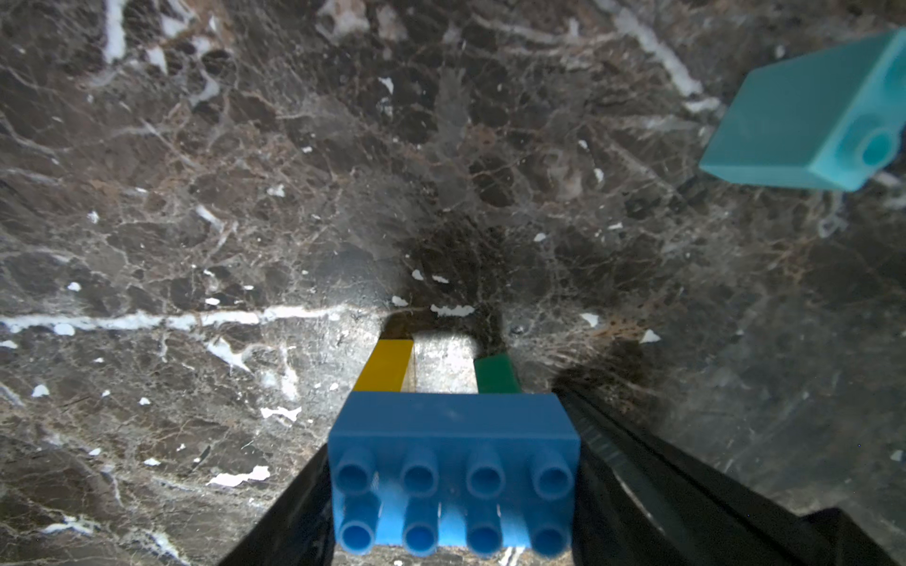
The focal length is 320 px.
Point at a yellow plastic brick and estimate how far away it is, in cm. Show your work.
Pixel: (385, 368)
Opposite edges: (367, 361), (406, 372)
Apparent size = √((406 − 367)² + (372 − 361)²) = 41 px
True size ≈ 1.6 cm
Depth = focal length × true size / apparent size = 320 × 1.6 / 41 = 12.5 cm
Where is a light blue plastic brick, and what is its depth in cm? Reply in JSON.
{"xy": [803, 117], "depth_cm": 8.6}
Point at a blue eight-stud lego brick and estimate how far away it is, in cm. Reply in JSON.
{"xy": [454, 431], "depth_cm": 8.0}
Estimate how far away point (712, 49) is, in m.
0.106
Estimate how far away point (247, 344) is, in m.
0.137
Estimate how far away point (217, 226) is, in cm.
12.2
